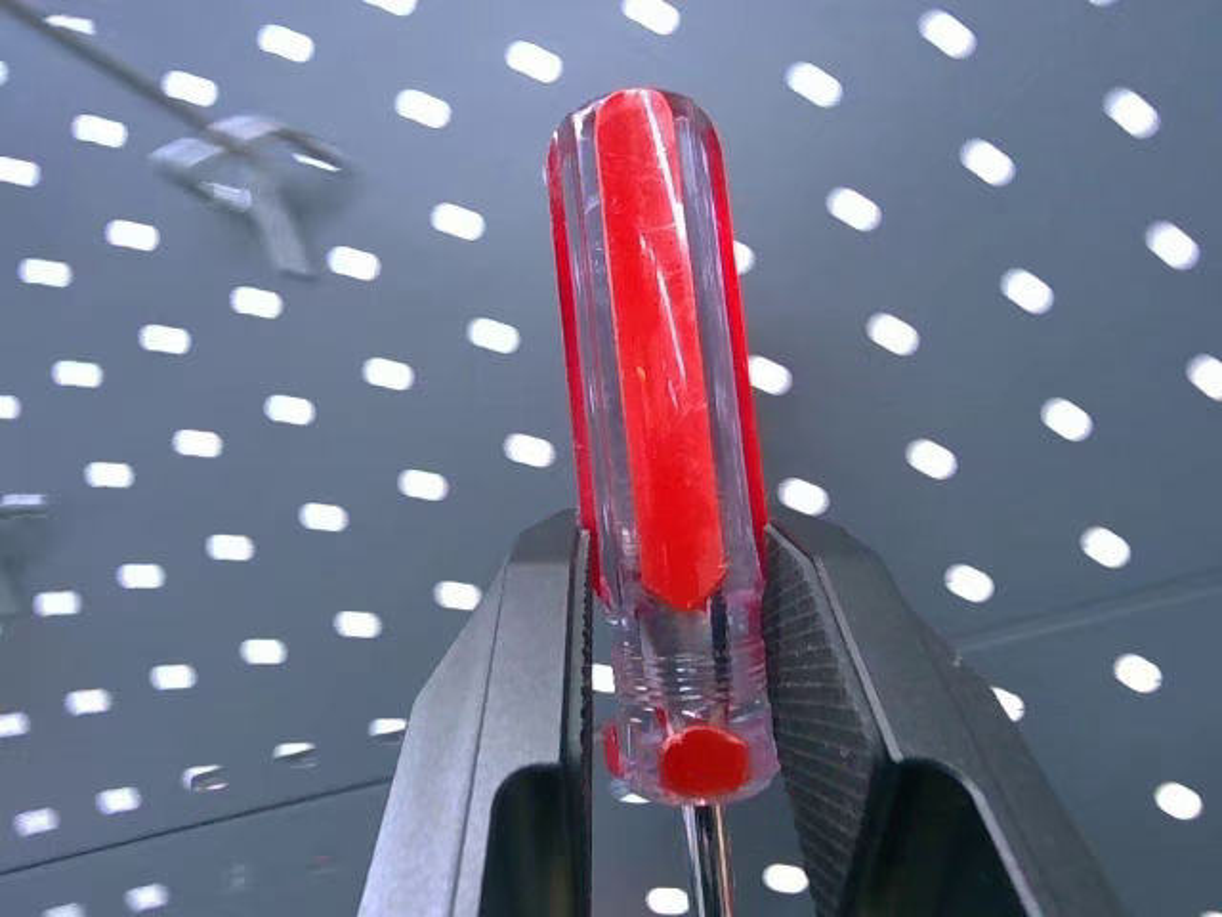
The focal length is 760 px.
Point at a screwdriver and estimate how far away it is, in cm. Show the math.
Position in the image: (673, 505)
Edges: (578, 513), (764, 493)
Span in the image = √((764 - 578)² + (513 - 493)²) = 187 px
True span ≈ 2.3 cm
Depth = focal length · true span / span in the image = 760 · 2.3 / 187 = 9.3 cm
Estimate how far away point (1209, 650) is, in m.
0.136
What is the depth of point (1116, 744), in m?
0.139
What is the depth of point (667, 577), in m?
0.087
